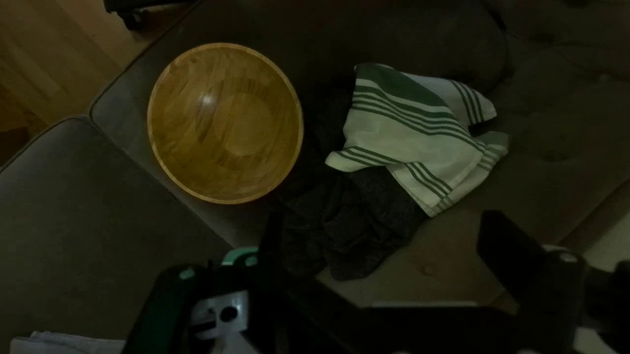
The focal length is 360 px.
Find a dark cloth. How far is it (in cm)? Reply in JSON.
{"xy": [355, 217], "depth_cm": 71.3}
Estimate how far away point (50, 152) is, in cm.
75.3
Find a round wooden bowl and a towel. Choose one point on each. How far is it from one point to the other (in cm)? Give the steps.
Round wooden bowl: at (226, 127), depth ≈ 75.8 cm
Towel: at (414, 112), depth ≈ 70.4 cm
Difference across the image ≈ 38.1 cm
Depth difference = 75.8 - 70.4 = 5.4 cm
Distance = √(difference across the image² + depth difference²) = √(38.1² + 5.4²) = 38.5 cm
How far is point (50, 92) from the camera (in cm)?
110.6
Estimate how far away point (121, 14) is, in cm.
103.3
